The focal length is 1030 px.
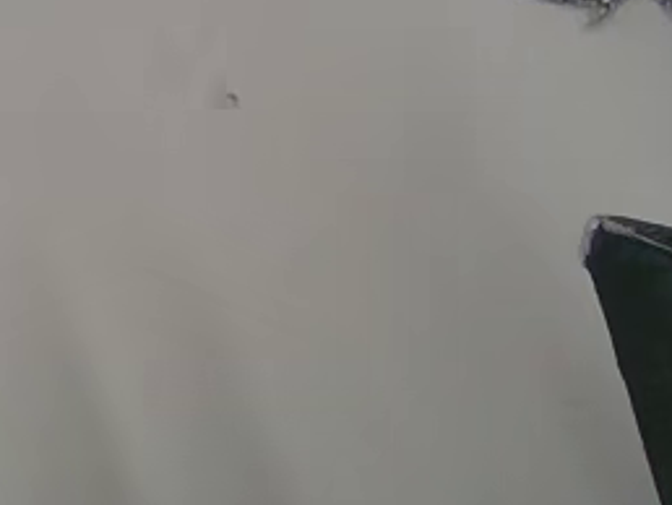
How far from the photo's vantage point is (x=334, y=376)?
16.6 cm

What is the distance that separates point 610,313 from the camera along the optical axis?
0.334 ft

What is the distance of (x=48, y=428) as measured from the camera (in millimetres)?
158

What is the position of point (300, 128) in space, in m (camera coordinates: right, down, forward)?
(-0.006, -0.022, 0.180)

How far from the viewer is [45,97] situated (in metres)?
0.18

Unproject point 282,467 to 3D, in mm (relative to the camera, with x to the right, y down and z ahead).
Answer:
(-9, 32, 160)

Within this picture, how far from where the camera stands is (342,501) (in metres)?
0.16

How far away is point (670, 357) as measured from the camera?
0.305ft

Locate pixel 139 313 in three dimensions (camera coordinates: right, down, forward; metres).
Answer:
(-0.032, 0.010, 0.166)

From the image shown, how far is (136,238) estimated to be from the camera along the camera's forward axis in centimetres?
17.0

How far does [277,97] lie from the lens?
182 mm

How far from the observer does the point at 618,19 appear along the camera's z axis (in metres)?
0.20
